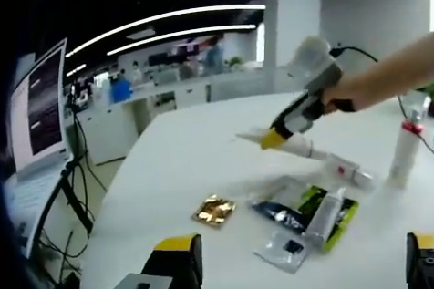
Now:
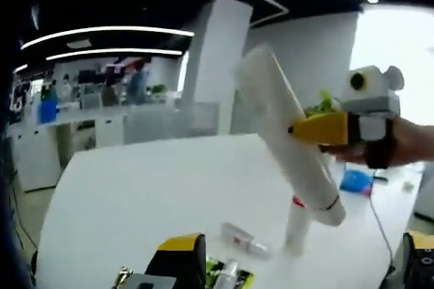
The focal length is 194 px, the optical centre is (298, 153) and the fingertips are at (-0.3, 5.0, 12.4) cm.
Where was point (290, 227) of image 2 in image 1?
[396, 159]
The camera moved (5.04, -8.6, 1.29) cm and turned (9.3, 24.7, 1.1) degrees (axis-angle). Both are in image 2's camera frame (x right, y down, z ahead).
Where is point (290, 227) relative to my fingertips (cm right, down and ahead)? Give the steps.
Match in image 1: (396, 159)
Lens distortion: too large to triangulate
Estimated depth ≈ 37.4 cm
Right of the camera ≈ -1.6 cm
Down from the camera ≈ 15.0 cm
From the fingertips = (right, down, depth) - fingertips = (-1.6, 15.0, 37.4) - (-0.3, 5.0, 12.4) = (-1.3, 10.0, 25.0) cm
Is that point where the fingertips would close? no
